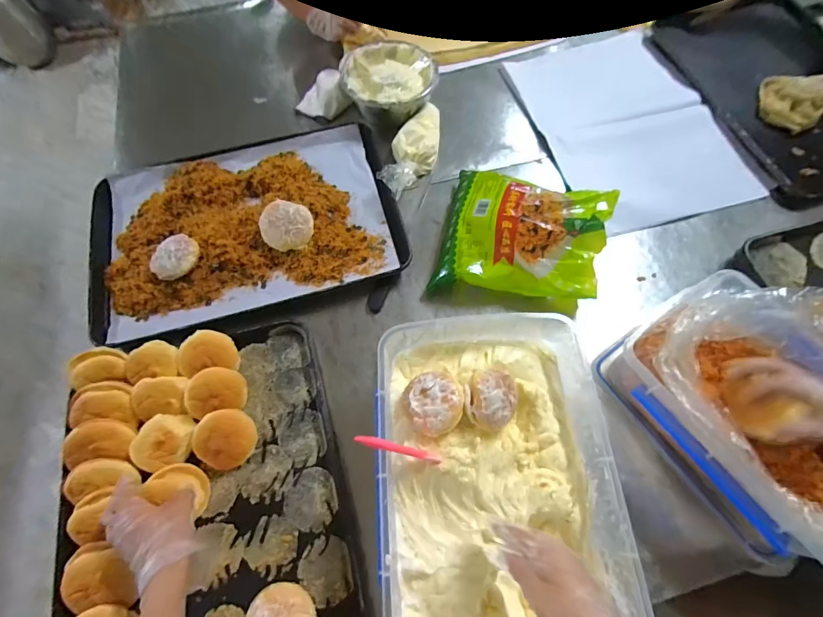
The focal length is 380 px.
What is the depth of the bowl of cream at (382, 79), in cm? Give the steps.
Endpoints: (339, 75), (438, 75)
Physical size ~ 22.8 cm
Size in pixels = 438 - 339 = 99 px
Depth = focal length * physical size / size in pixels = 380 * 22.8 / 99 = 87.5 cm
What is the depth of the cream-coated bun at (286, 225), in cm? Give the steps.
Endpoints: (258, 225), (314, 225)
Physical size ~ 10.6 cm
Size in pixels = 314 - 258 = 56 px
Depth = focal length * physical size / size in pixels = 380 * 10.6 / 56 = 71.9 cm
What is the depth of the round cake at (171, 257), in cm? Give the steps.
Endpoints: (156, 276), (194, 239)
Physical size ~ 9.9 cm
Size in pixels = sqrt((194 - 156)**2 + (276 - 239)**2) = 53 px
Depth = focal length * physical size / size in pixels = 380 * 9.9 / 53 = 71.0 cm
